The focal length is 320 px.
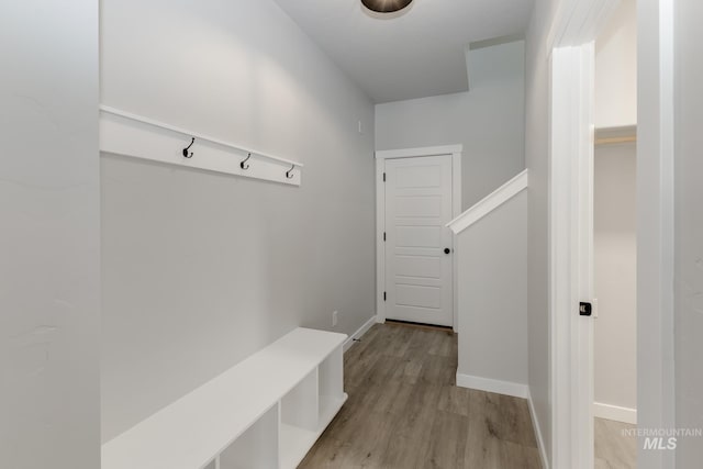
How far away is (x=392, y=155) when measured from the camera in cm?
382

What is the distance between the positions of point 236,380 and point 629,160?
248cm

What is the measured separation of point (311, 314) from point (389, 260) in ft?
5.42

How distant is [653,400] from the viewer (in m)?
0.59

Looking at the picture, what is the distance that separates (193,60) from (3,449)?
57.5 inches

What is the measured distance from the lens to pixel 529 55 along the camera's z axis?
225cm

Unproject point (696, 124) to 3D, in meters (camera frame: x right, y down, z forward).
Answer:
(0.51, -0.16, 0.48)

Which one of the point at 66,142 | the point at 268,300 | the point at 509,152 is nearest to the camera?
the point at 66,142

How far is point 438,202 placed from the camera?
145 inches

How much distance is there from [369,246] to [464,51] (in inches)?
82.8

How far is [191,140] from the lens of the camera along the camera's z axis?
1.43 metres

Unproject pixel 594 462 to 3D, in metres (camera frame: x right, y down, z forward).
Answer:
(1.27, 1.19, 1.69)

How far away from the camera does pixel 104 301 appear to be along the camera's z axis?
113 centimetres

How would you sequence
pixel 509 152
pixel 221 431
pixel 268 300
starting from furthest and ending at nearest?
pixel 509 152, pixel 268 300, pixel 221 431

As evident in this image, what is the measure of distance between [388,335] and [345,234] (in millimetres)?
1252

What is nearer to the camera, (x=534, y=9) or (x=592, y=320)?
(x=592, y=320)

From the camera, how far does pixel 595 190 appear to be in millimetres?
1966

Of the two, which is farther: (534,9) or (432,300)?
(432,300)

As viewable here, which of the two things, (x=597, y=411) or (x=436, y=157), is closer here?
(x=597, y=411)

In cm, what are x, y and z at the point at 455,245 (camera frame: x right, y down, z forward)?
(115, 12, 357)

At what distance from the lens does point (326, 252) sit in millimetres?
2725

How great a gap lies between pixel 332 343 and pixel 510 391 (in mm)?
1367

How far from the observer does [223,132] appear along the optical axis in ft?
5.37
